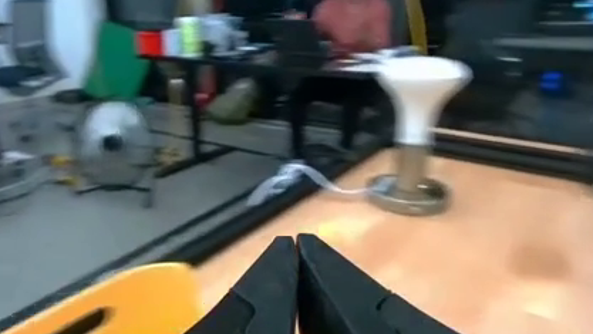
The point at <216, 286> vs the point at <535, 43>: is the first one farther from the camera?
No

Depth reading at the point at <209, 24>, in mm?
Maybe 2775 mm.

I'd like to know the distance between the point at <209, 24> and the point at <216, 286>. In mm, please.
It comes to 2592 mm.

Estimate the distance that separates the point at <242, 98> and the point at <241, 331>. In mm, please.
Roughly 4173 mm.

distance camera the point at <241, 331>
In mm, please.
Maybe 61 mm.

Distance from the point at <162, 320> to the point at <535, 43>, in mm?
Estimated: 1167 mm.

